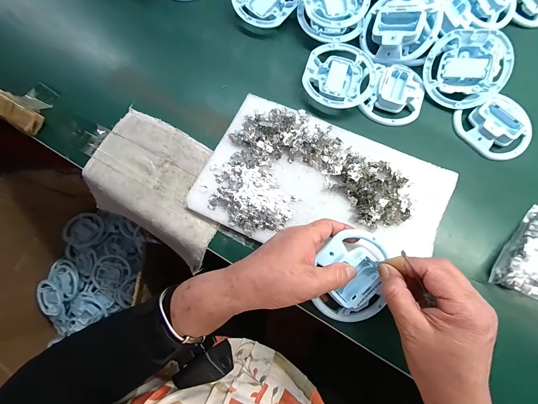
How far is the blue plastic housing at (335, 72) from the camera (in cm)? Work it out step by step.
Opposite edges: (301, 79), (377, 79)
Actual span ≈ 11.0 cm
Apparent span = 377 - 301 = 76 px
Focal length ≈ 250 px
Depth = focal length · actual span / apparent span = 250 · 11.0 / 76 = 36.2 cm
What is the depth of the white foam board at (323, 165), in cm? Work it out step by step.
Opposite edges: (213, 149), (434, 238)
Actual span ≈ 30.3 cm
Apparent span = √((434 - 213)² + (238 - 149)²) = 238 px
Depth = focal length · actual span / apparent span = 250 · 30.3 / 238 = 31.8 cm
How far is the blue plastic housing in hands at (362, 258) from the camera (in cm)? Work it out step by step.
Opposite edges: (352, 228), (352, 322)
Actual span ≈ 10.6 cm
Apparent span = 322 - 228 = 94 px
Depth = focal length · actual span / apparent span = 250 · 10.6 / 94 = 28.2 cm
